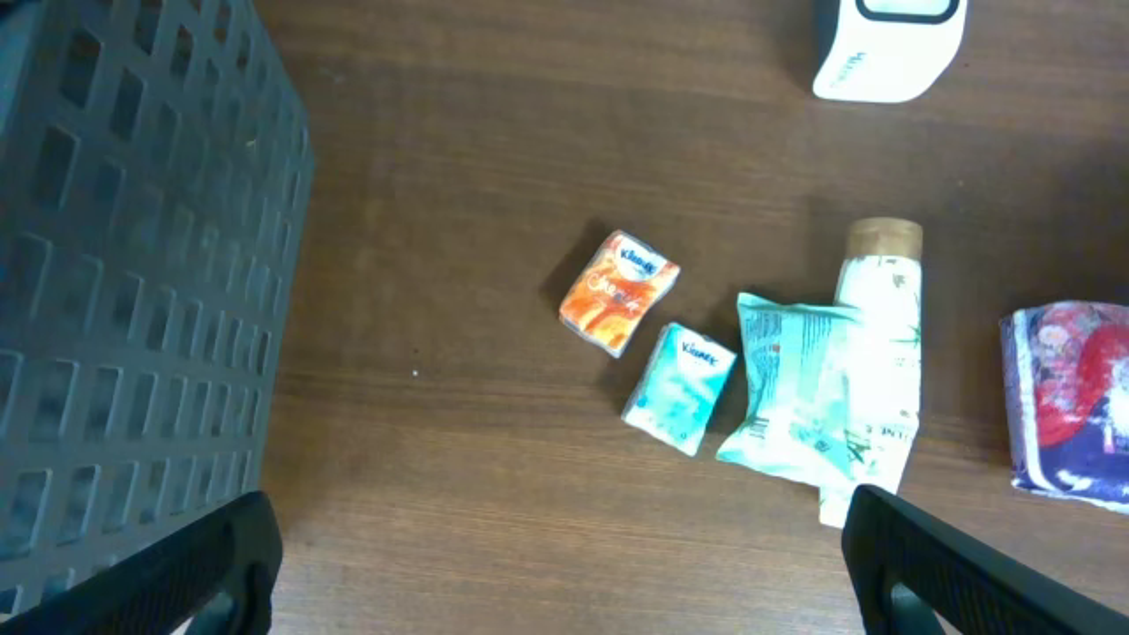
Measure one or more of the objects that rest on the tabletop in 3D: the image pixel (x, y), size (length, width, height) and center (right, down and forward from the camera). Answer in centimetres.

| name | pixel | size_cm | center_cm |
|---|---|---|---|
| teal plastic packet | [796, 427] | [11.5, 8.8, 4.6] | [15.4, 5.0, 38.7] |

